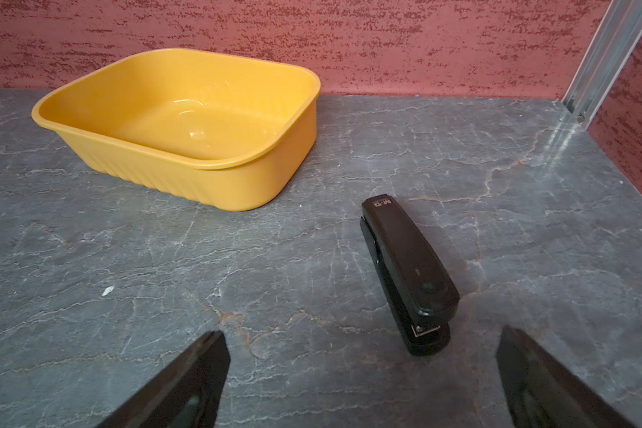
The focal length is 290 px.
[request] How far forward of the tool tip is the black stapler, along the tool axis?
[reply] approx. 58mm
[request] Find the left/right offset of the black stapler relative to the tips of the gripper.
[reply] 34mm right
